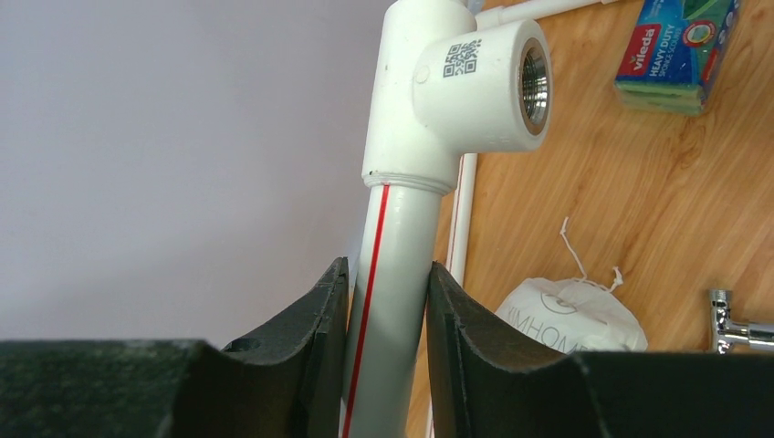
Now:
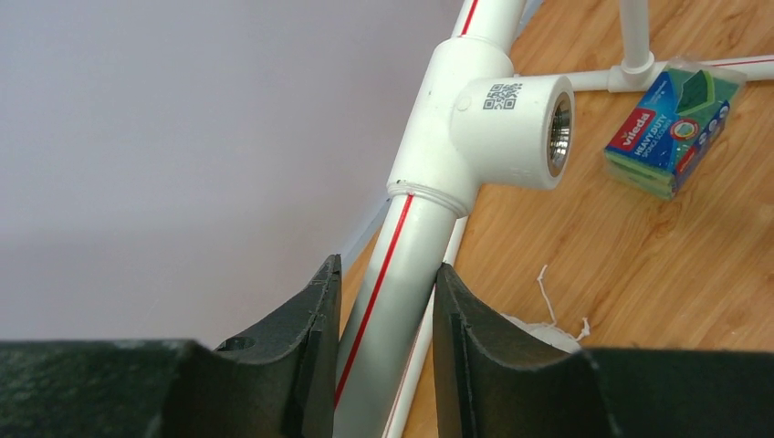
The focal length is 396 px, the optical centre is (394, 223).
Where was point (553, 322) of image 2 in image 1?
[583, 276]
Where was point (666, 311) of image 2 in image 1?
[702, 246]
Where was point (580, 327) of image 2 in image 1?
[612, 276]
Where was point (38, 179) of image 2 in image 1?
[45, 238]
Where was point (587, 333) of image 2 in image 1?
[620, 282]
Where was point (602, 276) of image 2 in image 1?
[628, 219]
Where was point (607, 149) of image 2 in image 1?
[617, 79]
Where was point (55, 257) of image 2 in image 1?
[83, 306]
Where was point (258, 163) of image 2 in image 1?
[254, 170]
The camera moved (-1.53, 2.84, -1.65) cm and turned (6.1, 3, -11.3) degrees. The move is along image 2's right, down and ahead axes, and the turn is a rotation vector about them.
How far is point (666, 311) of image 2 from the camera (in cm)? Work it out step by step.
In image 1: (702, 246)
Lens distortion: small
With the camera's turn undone = (702, 246) rotated by (-6.1, -3, 11.3) degrees = (661, 344)
Disparity in y = 344 - 311 = 33 px
Pixels from centre = 344 - 223 = 121 px
Depth = (focal length * move down - pixels from centre * move ahead) / disparity = (396 * 2.84 - 121 * (-1.65)) / 33 = (1124.64 - (-199.65)) / 33 = 1324.29 / 33 = 40.1 cm
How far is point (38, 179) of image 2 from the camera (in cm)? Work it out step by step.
In image 1: (45, 238)
Lens distortion: small
With the camera's turn undone = (45, 238) rotated by (-6.1, -3, 11.3) degrees = (6, 207)
Disparity in x = 6 - 38 = -32 px
Pixels from centre = 6 - 394 = -388 px
Depth = (focal length * move right - pixels from centre * move ahead) / disparity = (396 * (-1.53) - (-388) * (-1.65)) / (-32) = (-605.88 - 640.2) / (-32) = -1246.08 / (-32) = 38.9 cm
